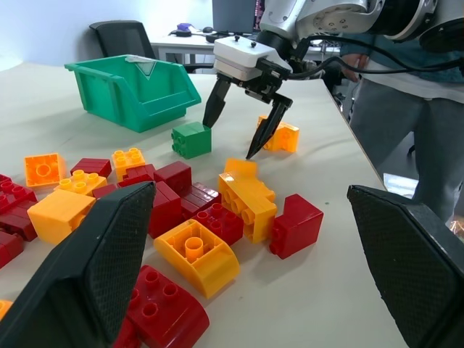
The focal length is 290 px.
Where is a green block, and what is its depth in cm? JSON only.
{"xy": [192, 137], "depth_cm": 34.1}
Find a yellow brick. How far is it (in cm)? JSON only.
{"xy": [59, 214], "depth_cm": 20.5}
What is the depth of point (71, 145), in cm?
37.5
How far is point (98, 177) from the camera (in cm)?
25.4
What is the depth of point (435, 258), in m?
0.062
